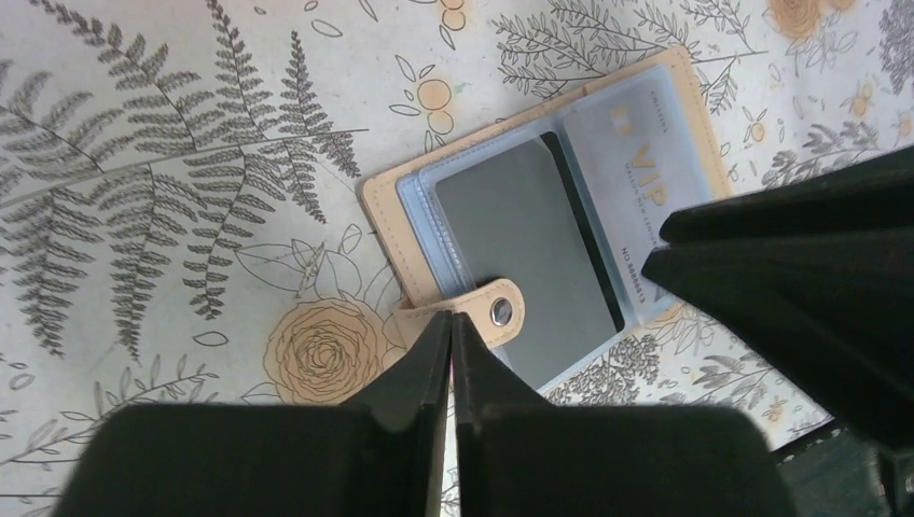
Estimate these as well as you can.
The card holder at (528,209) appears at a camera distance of 7 inches.
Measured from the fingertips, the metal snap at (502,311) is 1 inch away.
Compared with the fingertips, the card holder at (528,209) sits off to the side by 1 inch to the right.
